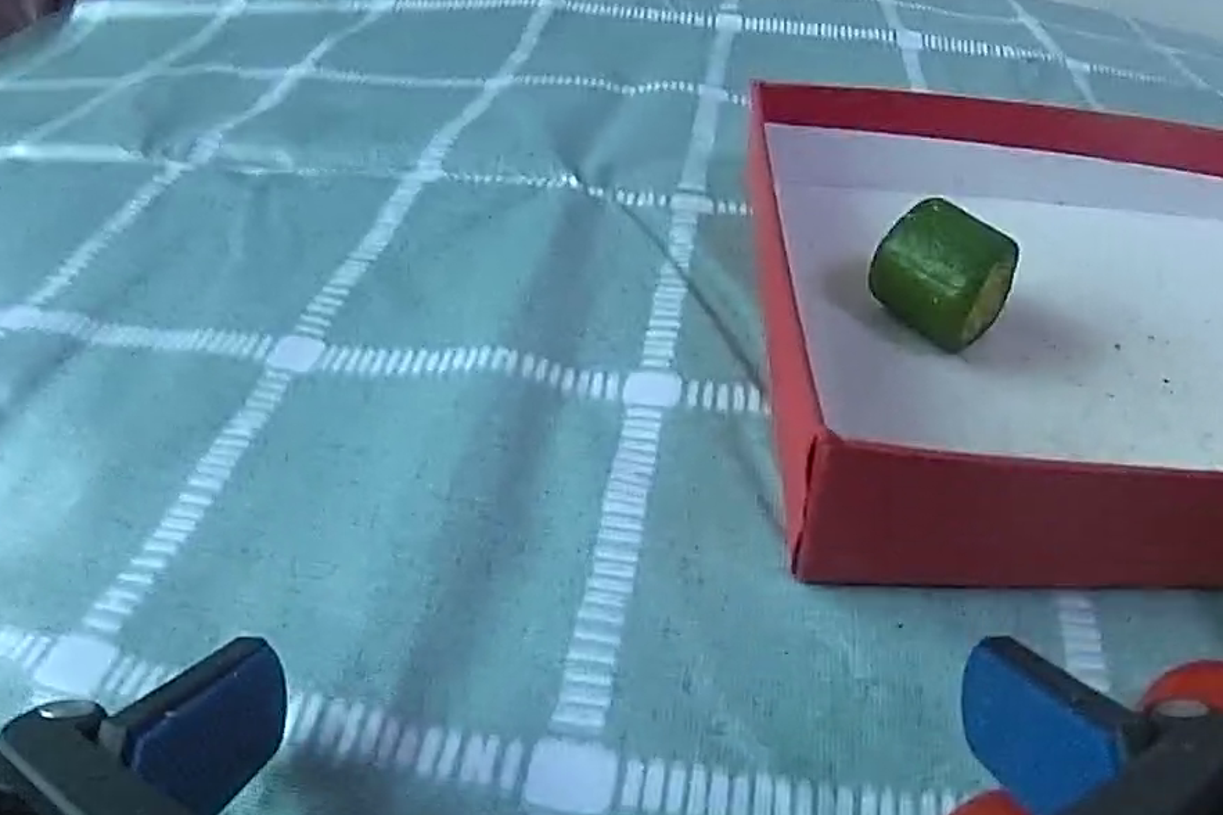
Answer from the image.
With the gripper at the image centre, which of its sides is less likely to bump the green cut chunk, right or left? Left
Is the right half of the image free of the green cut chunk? No
